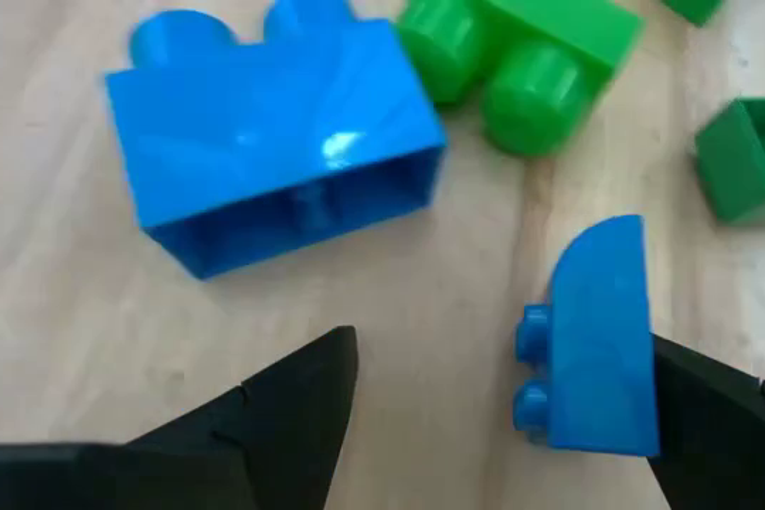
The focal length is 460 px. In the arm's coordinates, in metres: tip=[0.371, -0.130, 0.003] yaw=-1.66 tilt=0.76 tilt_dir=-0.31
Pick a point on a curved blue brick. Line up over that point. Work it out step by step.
Curved blue brick: at (597, 340)
Where the gripper would land: (466, 350)
Offset right in the image ≈ 0.013 m
Offset up in the image ≈ -0.007 m, ignoring height (the point only appears above the landing spot because of the viewpoint)
Image right, in the arm's axes = (cos(yaw), sin(yaw)) = (cos(-1.66), sin(-1.66)) = (-0.089, -0.996)
Image up, in the arm's axes = (-sin(yaw), cos(yaw)) = (0.996, -0.089)
Move = offset right * image right + offset up * image up = 0.013 * (-0.089, -0.996) + (-0.007) * (0.996, -0.089) = (-0.008, -0.012) m
Target = tip + move = (0.371, -0.130) + (-0.008, -0.012) = (0.363, -0.142) m
Length of the move = sqrt((-0.008)^2 + (-0.012)^2) = 0.014 m
Lined up to begin with (within 0.02 m)? 0.014 < 0.02, so yes
